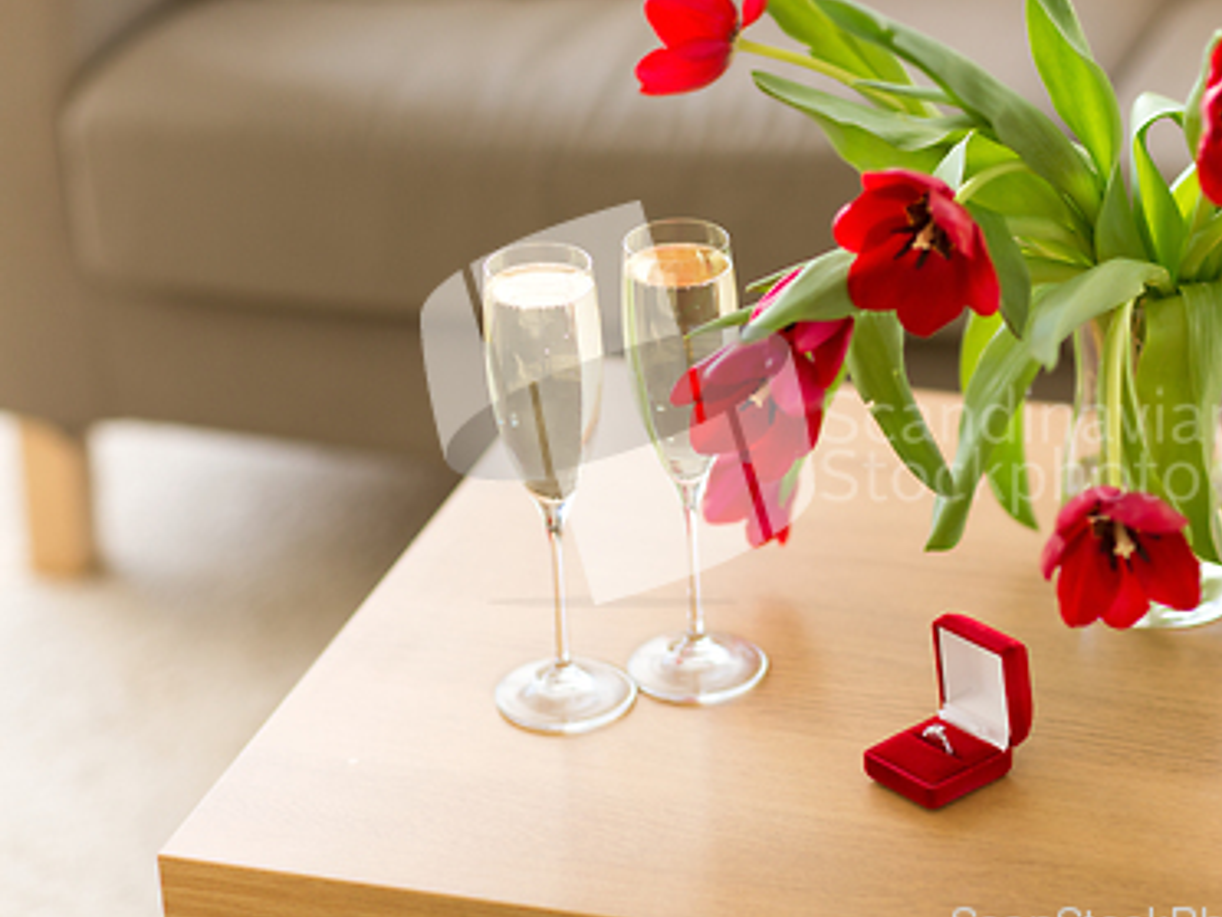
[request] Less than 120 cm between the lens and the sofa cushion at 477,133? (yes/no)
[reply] No
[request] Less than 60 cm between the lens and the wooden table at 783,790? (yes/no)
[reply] No
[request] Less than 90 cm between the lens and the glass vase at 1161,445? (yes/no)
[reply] No
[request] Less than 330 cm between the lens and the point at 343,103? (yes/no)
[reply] Yes
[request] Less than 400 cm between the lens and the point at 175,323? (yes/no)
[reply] Yes
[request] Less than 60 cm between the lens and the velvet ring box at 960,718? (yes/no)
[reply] No
